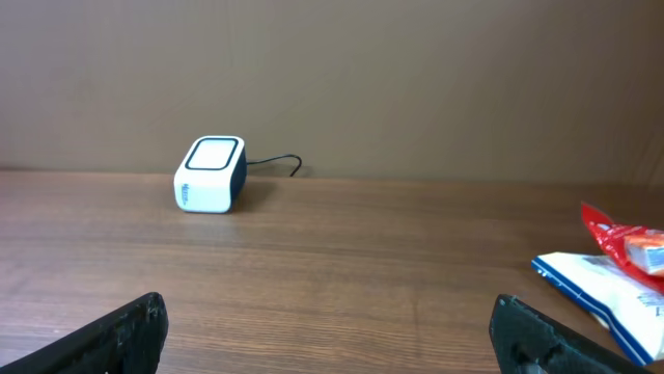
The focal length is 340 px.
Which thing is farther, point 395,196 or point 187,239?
point 395,196

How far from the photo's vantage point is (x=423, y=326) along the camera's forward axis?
322 millimetres

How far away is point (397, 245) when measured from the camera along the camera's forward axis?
1.450ft

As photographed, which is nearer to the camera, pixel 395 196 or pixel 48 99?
pixel 395 196

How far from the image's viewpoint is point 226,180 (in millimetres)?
501

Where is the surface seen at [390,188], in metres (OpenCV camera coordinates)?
(0.109, 0.004, 0.595)

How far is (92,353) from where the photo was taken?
0.066m

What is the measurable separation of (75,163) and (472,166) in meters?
0.792

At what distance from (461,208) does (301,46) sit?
0.370m

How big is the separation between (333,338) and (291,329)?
4.2 centimetres

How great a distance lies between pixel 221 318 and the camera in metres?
0.333

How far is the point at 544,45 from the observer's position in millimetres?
528

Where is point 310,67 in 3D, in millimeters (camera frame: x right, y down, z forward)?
(-31, -202, 572)

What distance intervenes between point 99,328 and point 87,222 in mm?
534

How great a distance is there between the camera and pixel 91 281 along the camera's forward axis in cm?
38.4

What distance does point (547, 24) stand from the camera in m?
0.516

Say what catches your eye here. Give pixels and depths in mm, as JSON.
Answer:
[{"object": "white-and-blue packet", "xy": [596, 286], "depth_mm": 323}, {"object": "white barcode scanner", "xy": [211, 172], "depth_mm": 506}, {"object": "red packet", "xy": [618, 241], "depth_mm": 330}]

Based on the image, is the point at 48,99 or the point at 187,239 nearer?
the point at 187,239
